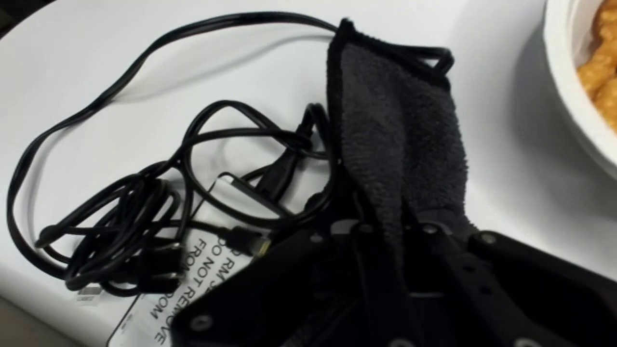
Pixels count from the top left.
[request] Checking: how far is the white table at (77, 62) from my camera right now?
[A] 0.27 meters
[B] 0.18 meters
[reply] A
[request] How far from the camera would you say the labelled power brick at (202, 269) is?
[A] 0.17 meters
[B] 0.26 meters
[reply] A
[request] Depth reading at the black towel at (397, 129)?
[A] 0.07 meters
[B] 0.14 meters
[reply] B
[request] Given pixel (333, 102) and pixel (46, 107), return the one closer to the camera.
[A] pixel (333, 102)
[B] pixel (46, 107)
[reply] A
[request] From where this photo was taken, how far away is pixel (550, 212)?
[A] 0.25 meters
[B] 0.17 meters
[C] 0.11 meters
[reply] B
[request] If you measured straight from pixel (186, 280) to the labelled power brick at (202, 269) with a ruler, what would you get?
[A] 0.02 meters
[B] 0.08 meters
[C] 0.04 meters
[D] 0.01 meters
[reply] D
